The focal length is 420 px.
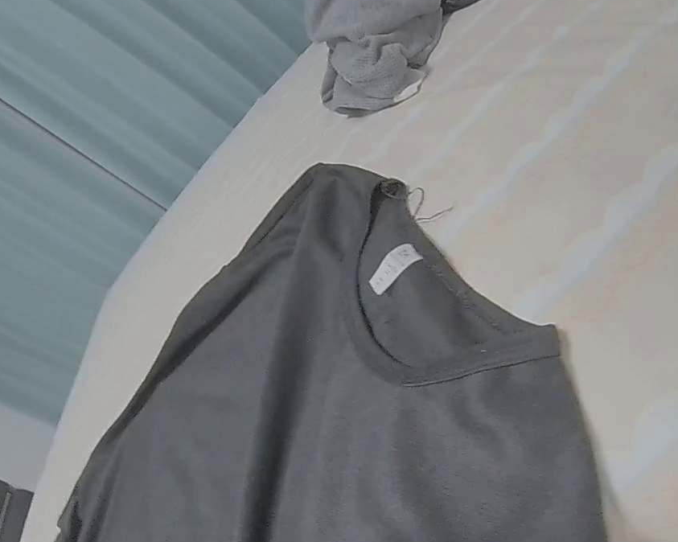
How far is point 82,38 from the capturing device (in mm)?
1279

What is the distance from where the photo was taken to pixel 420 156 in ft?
1.011

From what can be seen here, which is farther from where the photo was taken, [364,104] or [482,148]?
[364,104]

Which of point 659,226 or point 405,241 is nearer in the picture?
point 659,226

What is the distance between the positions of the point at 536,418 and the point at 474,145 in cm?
19.4

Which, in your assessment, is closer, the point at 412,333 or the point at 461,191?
the point at 412,333

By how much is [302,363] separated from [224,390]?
0.318 ft

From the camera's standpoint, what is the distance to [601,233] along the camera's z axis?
16.2cm

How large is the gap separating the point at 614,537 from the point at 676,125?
0.589ft

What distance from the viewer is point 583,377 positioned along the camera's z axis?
131 mm

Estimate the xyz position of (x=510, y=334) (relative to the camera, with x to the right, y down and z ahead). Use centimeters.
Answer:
(7.0, 2.4, 16.0)

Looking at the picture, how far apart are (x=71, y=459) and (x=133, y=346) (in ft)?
0.795

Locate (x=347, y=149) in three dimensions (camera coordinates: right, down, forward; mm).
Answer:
(8, -120, 415)

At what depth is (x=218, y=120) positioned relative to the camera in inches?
60.75

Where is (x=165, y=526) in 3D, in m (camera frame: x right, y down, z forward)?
(-0.133, 0.185, 0.259)

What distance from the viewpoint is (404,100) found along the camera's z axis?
0.398m

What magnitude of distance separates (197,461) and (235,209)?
0.409 metres

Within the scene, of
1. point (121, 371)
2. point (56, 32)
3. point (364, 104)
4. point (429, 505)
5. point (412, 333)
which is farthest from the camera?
point (56, 32)

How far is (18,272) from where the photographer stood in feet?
5.399

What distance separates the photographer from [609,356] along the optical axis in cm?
12.9

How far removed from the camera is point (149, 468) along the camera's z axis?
1.095 feet

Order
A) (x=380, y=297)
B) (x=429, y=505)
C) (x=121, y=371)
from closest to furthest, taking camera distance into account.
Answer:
(x=429, y=505) → (x=380, y=297) → (x=121, y=371)

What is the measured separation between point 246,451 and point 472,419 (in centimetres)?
15.2
